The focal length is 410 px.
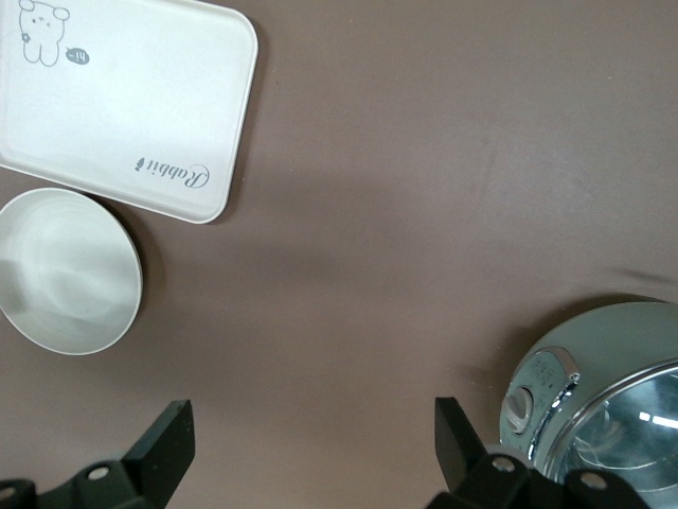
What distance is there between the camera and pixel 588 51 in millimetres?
373

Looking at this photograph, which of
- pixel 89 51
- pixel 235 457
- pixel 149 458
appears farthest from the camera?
pixel 235 457

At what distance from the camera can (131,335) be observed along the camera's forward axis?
50.3 cm

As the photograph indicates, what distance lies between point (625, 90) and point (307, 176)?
0.311 m

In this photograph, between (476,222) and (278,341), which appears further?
(278,341)

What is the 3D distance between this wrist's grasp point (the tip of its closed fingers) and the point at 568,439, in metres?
0.245

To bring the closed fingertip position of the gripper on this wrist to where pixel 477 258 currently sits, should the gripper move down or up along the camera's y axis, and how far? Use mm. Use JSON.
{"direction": "up", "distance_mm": 58}

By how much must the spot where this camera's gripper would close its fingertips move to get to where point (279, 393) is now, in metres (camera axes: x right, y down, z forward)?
(-0.063, 0.104, 0.323)

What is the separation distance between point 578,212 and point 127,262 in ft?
1.610

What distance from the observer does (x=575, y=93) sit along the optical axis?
381 millimetres

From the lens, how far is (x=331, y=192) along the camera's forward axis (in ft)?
1.421

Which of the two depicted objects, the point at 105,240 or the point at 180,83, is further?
the point at 105,240

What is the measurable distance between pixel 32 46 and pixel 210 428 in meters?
0.486

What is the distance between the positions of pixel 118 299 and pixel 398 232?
34.0cm

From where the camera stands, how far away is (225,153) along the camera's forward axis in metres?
0.439

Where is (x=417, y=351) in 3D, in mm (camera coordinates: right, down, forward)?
(84, 105, 451)

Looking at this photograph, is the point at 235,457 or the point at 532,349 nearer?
the point at 532,349

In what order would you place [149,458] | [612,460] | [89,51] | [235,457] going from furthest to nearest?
[235,457] > [89,51] > [612,460] > [149,458]

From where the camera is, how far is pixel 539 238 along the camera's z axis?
0.410 metres

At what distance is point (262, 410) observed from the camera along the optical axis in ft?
1.623

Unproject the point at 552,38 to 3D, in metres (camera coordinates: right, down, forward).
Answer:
(0.195, -0.201, 0.375)

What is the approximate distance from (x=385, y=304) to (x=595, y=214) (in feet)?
0.747

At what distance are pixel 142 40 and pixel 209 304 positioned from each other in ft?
0.966

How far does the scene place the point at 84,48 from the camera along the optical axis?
0.441 m

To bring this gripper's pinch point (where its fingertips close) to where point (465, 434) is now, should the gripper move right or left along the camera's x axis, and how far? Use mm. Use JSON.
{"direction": "right", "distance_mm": 47}

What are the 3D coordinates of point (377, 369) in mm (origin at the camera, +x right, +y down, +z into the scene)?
(41, 128, 462)

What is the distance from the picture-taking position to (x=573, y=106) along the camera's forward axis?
383mm
